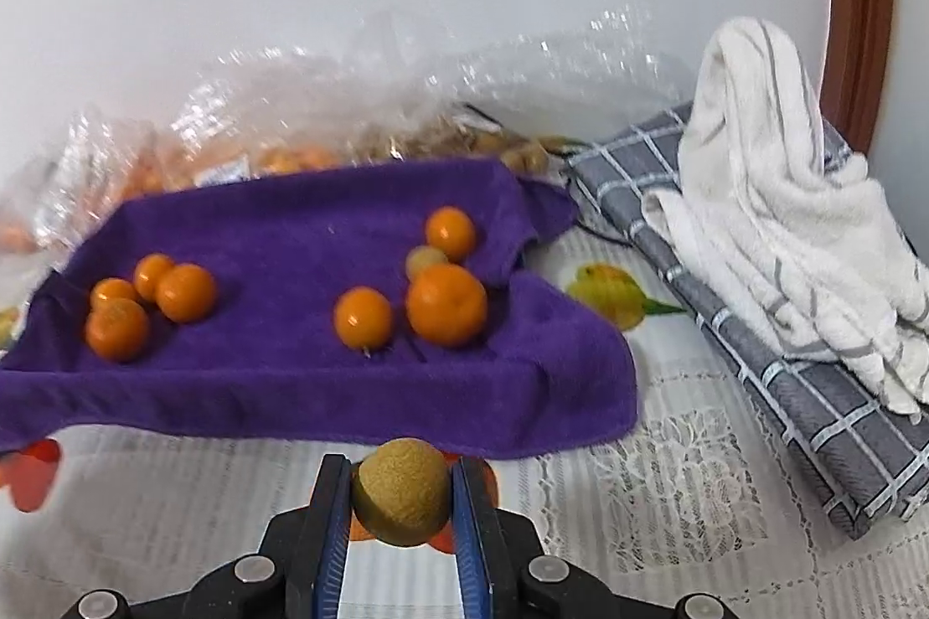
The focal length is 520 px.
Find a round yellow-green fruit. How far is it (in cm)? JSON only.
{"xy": [401, 500], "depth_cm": 10.7}
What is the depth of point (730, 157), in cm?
24.8
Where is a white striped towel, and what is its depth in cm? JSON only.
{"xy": [802, 224], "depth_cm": 20.6}
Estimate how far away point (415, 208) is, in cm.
37.0
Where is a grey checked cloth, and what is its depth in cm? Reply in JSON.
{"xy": [835, 408], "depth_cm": 18.2}
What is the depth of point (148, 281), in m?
0.321
